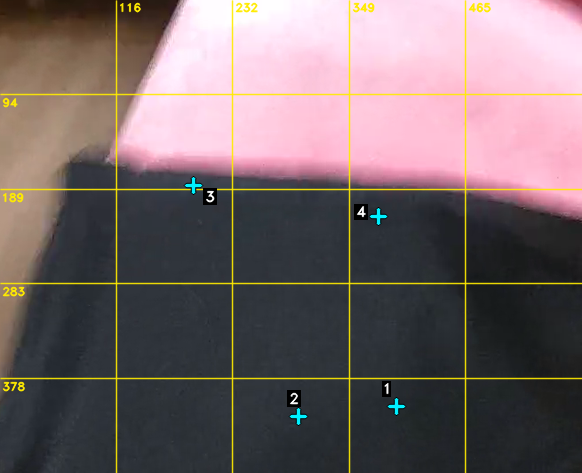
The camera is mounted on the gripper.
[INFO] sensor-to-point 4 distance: 24 centimetres
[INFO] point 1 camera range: 18 centimetres
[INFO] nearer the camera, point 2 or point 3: Point 2
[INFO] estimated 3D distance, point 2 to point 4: 10 centimetres
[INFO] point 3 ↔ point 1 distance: 12 centimetres
